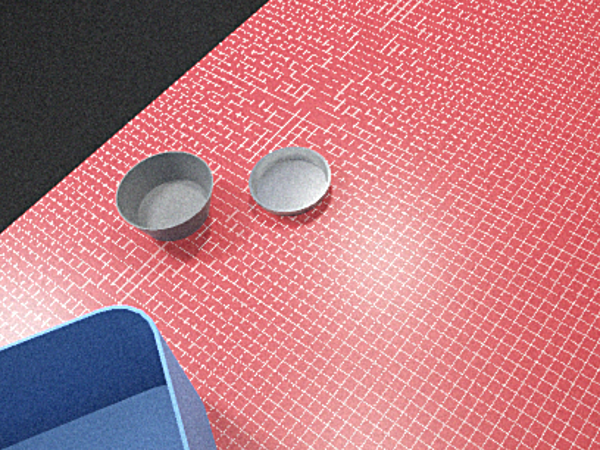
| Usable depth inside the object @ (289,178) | 1.2 cm |
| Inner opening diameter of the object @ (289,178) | 7.8 cm |
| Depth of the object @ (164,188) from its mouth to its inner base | 3.2 cm |
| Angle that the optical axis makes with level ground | 54° |
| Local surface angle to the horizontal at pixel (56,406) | 90° |
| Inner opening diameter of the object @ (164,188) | 9.4 cm |
